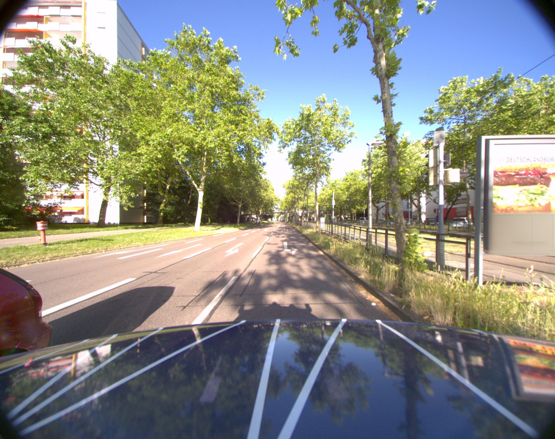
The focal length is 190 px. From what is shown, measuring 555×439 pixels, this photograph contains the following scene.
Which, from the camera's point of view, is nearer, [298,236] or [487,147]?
[487,147]

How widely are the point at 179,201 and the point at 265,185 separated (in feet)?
55.7

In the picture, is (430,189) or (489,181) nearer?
(489,181)

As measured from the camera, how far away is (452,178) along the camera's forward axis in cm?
536

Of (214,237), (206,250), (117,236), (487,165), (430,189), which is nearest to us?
(487,165)

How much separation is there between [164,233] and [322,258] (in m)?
16.6

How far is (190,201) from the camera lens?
39831 mm

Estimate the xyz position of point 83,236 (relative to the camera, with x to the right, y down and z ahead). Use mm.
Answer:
(-14668, 1106, 14626)

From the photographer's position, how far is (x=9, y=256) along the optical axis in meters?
8.19

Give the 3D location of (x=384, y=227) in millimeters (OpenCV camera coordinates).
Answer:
(13339, 774, 24465)

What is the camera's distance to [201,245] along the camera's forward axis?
44.6ft

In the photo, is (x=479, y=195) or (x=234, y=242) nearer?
(x=479, y=195)

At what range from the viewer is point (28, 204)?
14.6 meters

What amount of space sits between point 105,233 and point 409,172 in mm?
21745

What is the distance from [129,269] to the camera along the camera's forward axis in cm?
722

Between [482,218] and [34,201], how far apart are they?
24.6m

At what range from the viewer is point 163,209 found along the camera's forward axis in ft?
104

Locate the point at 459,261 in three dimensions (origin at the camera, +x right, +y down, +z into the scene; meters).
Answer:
(6.22, 1.36, 6.70)

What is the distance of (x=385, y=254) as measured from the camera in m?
6.40

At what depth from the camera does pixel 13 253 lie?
8495 mm

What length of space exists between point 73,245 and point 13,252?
228cm

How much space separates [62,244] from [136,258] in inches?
208

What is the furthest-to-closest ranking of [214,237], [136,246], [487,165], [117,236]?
[214,237] > [117,236] > [136,246] > [487,165]
